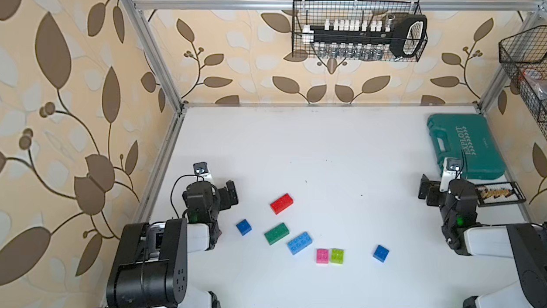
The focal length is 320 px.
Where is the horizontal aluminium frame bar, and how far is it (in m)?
(133, 3), 0.934 m
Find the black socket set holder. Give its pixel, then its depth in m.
(402, 35), 0.849 m
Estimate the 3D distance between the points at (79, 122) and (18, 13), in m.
0.253
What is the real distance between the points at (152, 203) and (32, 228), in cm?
36.9
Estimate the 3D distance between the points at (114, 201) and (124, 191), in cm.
5.9
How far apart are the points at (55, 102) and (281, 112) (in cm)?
68.0
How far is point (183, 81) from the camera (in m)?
1.187
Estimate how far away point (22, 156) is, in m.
0.613
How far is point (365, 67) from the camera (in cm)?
113.3
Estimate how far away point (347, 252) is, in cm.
86.8
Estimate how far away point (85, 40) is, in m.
0.784
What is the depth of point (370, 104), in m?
1.254
